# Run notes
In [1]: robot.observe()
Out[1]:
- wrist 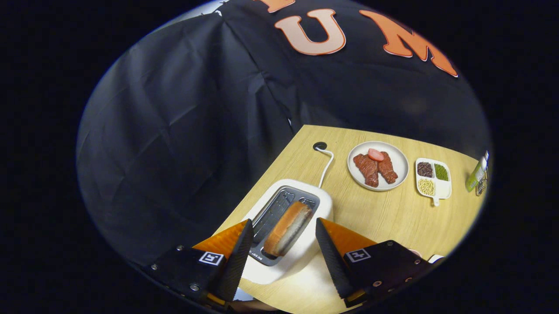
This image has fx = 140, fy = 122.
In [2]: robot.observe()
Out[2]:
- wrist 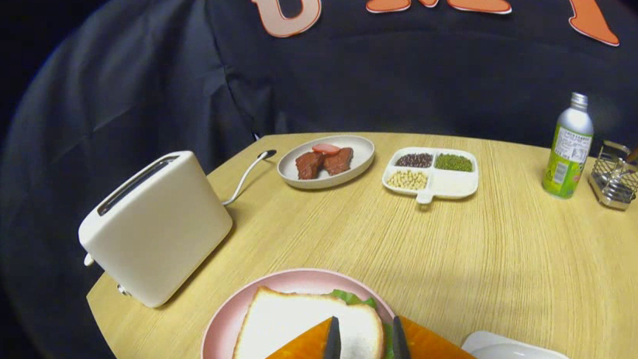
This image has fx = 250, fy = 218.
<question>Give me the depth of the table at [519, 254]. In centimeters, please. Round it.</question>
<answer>Close to 22 cm.</answer>
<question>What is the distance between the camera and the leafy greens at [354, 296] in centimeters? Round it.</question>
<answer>About 21 cm from the camera.</answer>
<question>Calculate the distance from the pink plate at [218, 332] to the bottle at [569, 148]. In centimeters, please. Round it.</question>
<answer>Best guess: 50 cm.</answer>
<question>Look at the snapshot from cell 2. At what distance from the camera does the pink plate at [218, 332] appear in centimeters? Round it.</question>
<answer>Depth: 20 cm.</answer>
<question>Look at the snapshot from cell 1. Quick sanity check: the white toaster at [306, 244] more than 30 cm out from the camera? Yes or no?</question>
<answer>no</answer>
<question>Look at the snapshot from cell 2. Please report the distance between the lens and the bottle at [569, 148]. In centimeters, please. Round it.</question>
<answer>I'd say 22 cm.</answer>
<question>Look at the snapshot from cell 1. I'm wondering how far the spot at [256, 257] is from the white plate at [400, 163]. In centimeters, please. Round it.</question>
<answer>About 46 cm apart.</answer>
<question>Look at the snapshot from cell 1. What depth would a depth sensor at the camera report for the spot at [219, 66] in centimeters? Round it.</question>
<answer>It's 52 cm away.</answer>
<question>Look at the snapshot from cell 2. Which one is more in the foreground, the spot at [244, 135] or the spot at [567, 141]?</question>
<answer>Looks like the spot at [567, 141].</answer>
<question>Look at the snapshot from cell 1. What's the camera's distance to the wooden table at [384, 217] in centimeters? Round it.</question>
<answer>Somewhere near 26 cm.</answer>
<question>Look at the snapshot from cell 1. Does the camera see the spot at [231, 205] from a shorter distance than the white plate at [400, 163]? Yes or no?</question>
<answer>no</answer>
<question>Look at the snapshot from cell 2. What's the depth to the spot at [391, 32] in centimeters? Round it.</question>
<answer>About 53 cm from the camera.</answer>
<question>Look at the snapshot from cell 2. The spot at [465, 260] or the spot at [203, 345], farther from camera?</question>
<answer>The more distant is the spot at [465, 260].</answer>
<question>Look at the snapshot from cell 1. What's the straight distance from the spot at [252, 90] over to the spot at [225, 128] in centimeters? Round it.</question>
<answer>Looks like 29 cm.</answer>
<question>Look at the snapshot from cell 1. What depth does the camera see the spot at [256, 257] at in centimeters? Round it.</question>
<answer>16 cm or so.</answer>
